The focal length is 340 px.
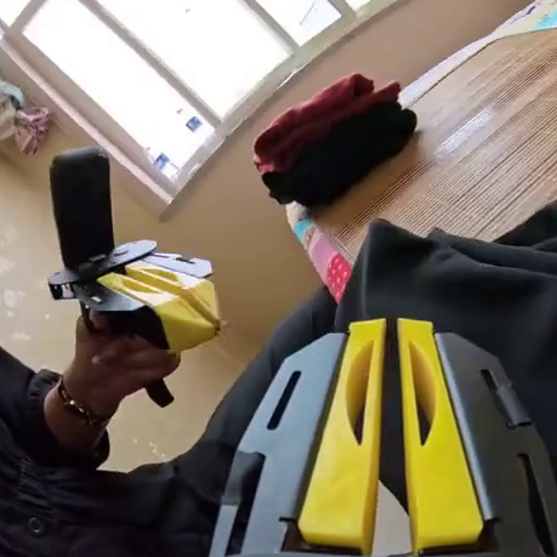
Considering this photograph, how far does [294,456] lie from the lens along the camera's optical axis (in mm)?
70

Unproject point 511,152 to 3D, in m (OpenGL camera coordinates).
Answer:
(0.285, 0.178, -0.356)

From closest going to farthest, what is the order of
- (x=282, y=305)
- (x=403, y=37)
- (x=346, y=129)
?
(x=346, y=129) < (x=403, y=37) < (x=282, y=305)

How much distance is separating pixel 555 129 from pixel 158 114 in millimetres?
1567

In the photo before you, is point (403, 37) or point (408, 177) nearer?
point (408, 177)

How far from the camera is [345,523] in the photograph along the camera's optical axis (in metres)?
0.054

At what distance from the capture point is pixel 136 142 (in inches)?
59.22

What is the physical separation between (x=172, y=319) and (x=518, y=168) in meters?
0.396

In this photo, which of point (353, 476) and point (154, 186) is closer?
point (353, 476)

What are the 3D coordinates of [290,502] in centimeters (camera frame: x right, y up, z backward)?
(0.0, -4.5, -6.0)

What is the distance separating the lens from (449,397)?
75 mm

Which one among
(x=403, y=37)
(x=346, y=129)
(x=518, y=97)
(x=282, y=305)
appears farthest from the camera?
(x=282, y=305)

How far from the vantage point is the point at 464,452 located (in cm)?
6.0

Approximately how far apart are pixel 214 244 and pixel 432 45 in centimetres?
130.5

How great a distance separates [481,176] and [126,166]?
4.855ft

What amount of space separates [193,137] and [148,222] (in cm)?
41.7

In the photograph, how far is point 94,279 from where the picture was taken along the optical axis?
241 millimetres

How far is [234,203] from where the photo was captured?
1518 mm

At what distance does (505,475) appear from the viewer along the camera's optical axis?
5.1cm

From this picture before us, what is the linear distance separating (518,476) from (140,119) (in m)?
1.774

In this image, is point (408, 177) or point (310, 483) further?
point (408, 177)

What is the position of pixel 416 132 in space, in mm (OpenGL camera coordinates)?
(266, 313, -639)

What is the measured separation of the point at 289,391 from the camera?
9.2cm
